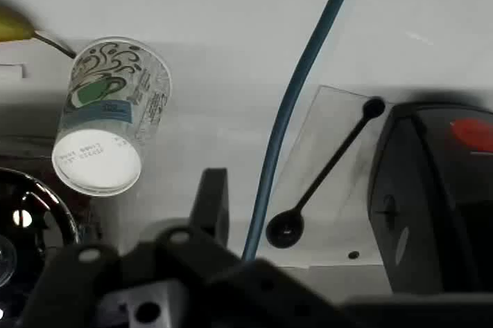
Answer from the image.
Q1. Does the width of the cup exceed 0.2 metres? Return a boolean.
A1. False

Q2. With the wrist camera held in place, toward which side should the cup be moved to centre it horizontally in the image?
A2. right

